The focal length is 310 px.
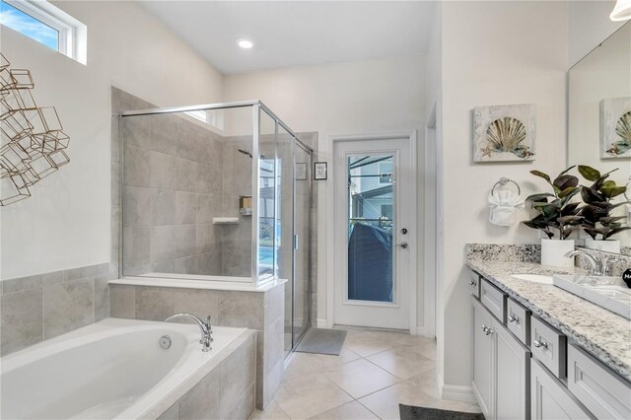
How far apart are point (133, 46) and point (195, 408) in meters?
2.44

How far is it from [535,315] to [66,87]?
2.62 metres

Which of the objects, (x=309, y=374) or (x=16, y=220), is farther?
(x=309, y=374)

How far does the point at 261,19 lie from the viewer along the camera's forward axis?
101 inches

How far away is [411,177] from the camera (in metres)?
3.11

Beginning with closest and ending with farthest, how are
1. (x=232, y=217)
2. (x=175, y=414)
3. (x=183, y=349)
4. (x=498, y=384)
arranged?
(x=175, y=414), (x=498, y=384), (x=183, y=349), (x=232, y=217)

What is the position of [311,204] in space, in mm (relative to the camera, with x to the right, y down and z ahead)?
(-47, -57, 3260)

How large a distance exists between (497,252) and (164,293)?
2.18 metres

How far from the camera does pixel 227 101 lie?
3.59 m

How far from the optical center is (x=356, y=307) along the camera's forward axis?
3271mm

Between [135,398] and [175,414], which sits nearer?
[175,414]

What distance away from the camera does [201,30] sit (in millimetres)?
2701

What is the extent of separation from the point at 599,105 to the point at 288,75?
2.66 metres

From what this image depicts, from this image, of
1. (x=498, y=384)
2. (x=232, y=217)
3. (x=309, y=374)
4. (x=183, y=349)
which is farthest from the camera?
(x=232, y=217)

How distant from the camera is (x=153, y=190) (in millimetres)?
2414

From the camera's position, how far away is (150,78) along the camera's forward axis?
2473 mm

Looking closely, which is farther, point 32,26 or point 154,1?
point 154,1

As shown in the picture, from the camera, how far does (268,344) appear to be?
198cm

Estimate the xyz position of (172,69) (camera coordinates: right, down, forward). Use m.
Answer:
(-1.27, -1.24, 2.72)

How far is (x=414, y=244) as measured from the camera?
121 inches

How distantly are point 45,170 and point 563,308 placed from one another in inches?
96.6

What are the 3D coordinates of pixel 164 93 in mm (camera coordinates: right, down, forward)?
(-1288, -995, 2627)

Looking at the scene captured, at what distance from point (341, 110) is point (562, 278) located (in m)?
2.49
